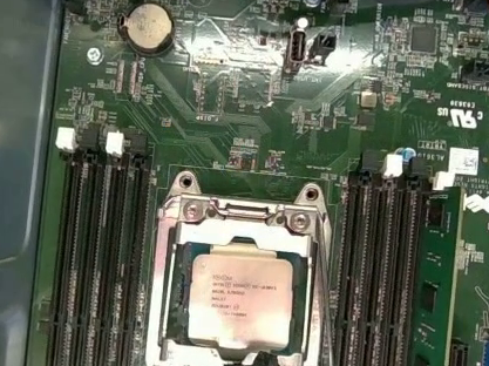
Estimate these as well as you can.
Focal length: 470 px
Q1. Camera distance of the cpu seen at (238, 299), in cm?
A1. 19.7cm or so.

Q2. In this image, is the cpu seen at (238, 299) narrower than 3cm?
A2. Nope.

